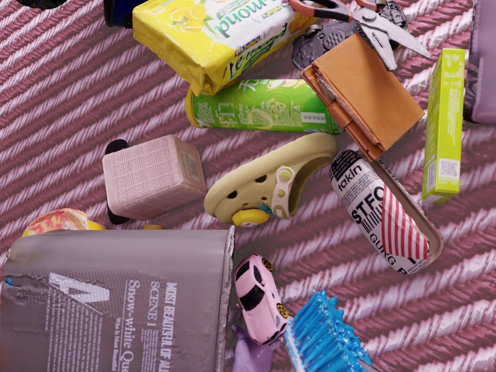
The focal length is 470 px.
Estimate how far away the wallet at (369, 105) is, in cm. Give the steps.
Opposite edges: (325, 53), (397, 141)
Actual span ≈ 13.3 cm
Span in pixels = √((397 − 325)² + (141 − 53)²) = 114 px
Depth = focal length × actual span / span in pixels = 470 × 13.3 / 114 = 54.8 cm
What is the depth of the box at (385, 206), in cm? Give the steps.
Opposite edges: (338, 153), (427, 265)
Actual span ≈ 16.9 cm
Span in pixels = √((427 − 338)² + (265 − 153)²) = 143 px
Depth = focal length × actual span / span in pixels = 470 × 16.9 / 143 = 55.5 cm
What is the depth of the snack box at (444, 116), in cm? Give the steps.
Opposite edges: (448, 48), (439, 203)
Actual span ≈ 17.3 cm
Span in pixels = √((448 − 439)² + (203 − 48)²) = 155 px
Depth = focal length × actual span / span in pixels = 470 × 17.3 / 155 = 52.5 cm
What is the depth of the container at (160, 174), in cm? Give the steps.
Opposite edges: (104, 183), (202, 170)
Actual span ≈ 14.0 cm
Span in pixels = √((202 − 104)² + (183 − 170)²) = 99 px
Depth = focal length × actual span / span in pixels = 470 × 14.0 / 99 = 66.5 cm
